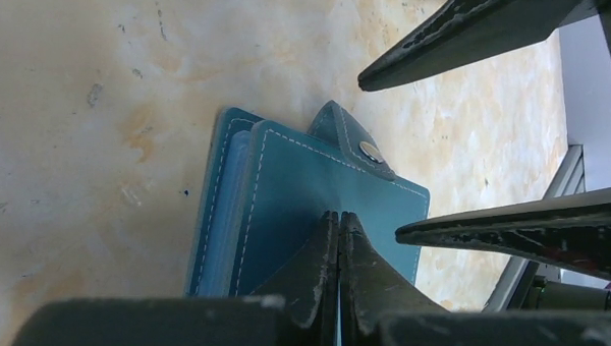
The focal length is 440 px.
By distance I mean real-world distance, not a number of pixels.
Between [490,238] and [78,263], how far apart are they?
0.104 meters

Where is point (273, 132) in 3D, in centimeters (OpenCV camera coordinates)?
(-0.9, -1.2, 13.2)

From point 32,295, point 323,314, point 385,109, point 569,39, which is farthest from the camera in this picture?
point 569,39

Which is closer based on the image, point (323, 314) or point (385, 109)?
point (323, 314)

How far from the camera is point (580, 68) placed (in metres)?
0.546

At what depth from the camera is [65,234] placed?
10.9 centimetres

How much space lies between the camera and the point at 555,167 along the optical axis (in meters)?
0.485

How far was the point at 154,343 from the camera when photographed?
33 millimetres

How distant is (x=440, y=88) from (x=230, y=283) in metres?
0.187

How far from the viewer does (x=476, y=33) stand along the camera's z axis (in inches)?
4.57

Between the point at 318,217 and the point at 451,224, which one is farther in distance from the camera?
the point at 318,217

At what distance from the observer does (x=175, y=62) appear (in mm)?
129

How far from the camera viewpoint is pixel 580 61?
54.3 centimetres

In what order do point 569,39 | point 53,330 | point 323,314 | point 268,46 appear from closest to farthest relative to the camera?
point 53,330
point 323,314
point 268,46
point 569,39

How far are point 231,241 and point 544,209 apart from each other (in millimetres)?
83

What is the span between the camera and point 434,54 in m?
0.126

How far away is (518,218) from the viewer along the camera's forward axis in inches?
4.22

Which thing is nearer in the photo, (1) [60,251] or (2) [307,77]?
(1) [60,251]

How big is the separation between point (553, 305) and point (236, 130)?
336 millimetres

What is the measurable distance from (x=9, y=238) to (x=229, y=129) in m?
0.063

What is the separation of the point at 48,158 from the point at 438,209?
0.681 ft

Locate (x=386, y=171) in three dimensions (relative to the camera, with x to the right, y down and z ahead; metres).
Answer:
(0.031, -0.001, 0.168)

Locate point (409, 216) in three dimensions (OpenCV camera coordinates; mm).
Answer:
(45, 19, 187)
